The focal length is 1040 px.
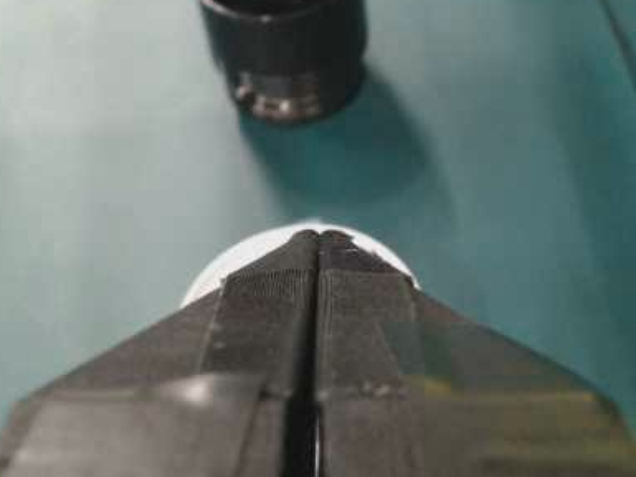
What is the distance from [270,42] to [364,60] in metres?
0.065

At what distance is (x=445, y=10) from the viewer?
1.612 ft

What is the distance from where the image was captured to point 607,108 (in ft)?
1.458

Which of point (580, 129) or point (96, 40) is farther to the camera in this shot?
point (96, 40)

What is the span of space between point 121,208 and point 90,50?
0.102 metres

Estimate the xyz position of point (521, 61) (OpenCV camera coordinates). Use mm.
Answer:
(92, -80, 466)

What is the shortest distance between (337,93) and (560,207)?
0.349 feet

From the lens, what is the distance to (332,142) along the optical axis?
448 mm

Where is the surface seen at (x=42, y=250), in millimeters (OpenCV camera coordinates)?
(-113, 5, 430)

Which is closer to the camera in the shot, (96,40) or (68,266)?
(68,266)

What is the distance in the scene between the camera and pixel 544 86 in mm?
456

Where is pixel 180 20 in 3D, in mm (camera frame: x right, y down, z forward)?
(-66, -106, 506)

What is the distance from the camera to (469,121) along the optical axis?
0.449 m

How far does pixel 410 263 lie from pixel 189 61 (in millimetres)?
156

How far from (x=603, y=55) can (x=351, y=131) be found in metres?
0.121

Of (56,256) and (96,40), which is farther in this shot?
(96,40)

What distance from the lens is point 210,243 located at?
1.386ft

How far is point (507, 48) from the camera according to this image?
47.2 cm

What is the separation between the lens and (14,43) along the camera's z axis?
509 mm

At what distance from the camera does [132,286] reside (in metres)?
0.414

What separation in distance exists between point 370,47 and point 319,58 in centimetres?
7.1
